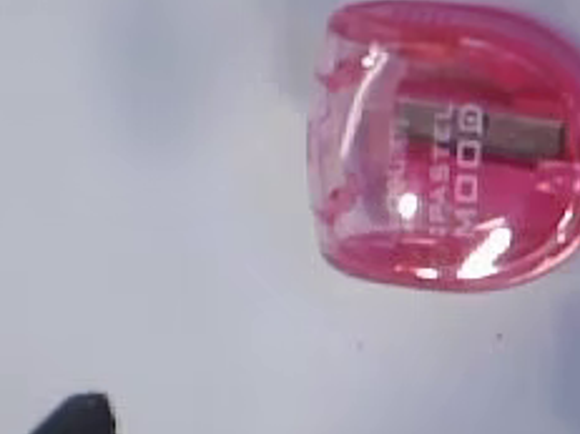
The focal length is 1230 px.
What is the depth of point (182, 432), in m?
0.201
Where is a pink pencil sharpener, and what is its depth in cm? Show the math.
Position in the image: (458, 149)
Edge pixels: (460, 6), (460, 289)
Size in the image = 289 - 6 = 283 px
Real size ≈ 3.8 cm
Depth = focal length * real size / size in the image = 1230 * 3.8 / 283 = 16.5 cm
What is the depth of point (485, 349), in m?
0.187
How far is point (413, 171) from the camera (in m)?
0.163
